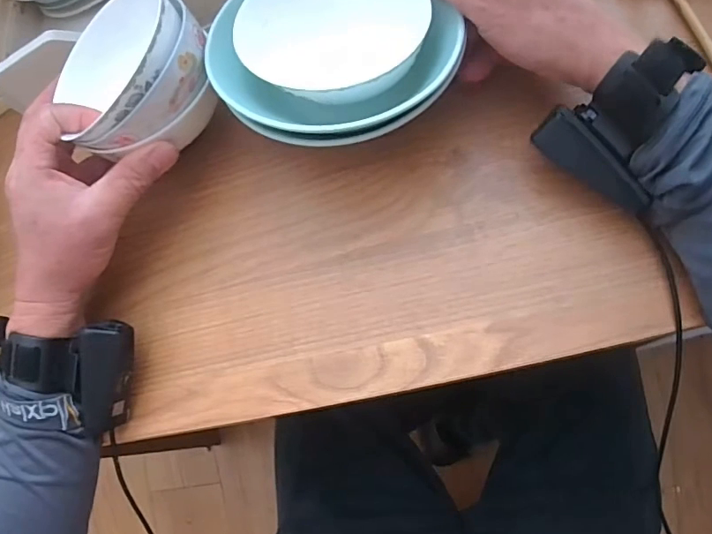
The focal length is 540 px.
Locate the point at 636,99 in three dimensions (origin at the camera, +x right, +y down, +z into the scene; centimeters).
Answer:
(13.6, -8.4, 22.8)

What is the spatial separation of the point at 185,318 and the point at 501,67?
0.262m

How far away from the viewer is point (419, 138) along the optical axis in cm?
33.4

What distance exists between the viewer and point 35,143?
0.278m

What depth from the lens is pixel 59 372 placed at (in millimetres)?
299

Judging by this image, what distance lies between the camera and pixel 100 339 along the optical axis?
11.66 inches

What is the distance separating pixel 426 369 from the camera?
11.76 inches

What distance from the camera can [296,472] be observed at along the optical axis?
1.779 ft

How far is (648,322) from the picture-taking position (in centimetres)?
28.0

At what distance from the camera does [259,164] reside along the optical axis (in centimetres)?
35.2

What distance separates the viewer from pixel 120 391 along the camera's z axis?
30.6cm

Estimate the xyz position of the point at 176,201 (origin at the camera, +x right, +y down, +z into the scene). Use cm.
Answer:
(-12.2, -4.8, 35.9)

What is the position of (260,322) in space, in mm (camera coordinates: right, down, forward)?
(-58, 34, 326)
